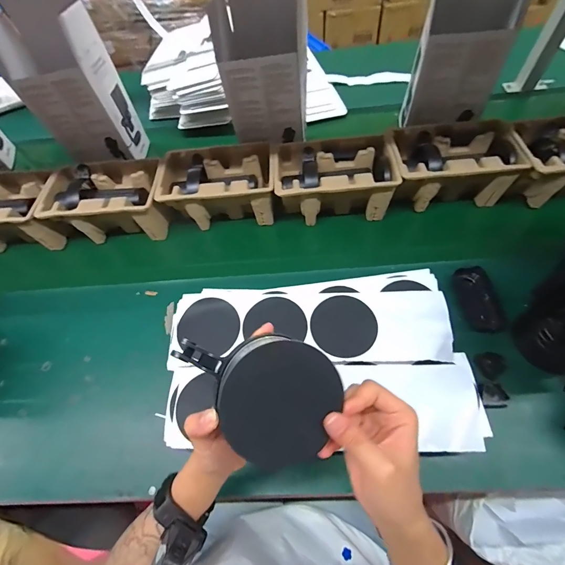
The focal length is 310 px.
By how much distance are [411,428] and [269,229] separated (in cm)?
47.8

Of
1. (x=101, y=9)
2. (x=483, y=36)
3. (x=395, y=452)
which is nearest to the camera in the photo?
(x=395, y=452)

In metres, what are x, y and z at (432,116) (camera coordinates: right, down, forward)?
(0.310, -0.343, 0.641)

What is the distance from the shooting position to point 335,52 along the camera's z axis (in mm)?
1080

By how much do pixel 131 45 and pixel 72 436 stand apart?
76.63 inches

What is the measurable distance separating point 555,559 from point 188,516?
640 mm

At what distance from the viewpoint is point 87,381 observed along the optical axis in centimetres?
52.2

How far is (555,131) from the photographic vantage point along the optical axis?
0.568 m

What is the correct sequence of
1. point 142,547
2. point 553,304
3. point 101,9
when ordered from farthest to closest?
point 101,9
point 553,304
point 142,547

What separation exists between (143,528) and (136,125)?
821 mm

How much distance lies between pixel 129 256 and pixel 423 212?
62.1 cm

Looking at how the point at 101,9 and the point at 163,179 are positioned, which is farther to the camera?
the point at 101,9

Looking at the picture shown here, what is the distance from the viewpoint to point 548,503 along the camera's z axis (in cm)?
62.8

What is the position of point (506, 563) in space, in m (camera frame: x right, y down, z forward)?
(0.399, 0.499, 0.550)

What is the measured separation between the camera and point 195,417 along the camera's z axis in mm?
253

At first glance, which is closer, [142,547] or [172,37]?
[142,547]

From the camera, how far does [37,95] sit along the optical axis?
621mm

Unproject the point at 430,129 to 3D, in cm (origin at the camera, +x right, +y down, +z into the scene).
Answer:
(28.6, -29.5, 59.9)

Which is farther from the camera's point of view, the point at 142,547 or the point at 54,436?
the point at 54,436

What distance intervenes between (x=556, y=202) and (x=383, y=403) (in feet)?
2.087

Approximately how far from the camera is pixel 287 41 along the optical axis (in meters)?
0.626

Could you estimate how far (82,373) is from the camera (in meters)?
0.528

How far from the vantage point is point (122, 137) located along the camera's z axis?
2.323 ft
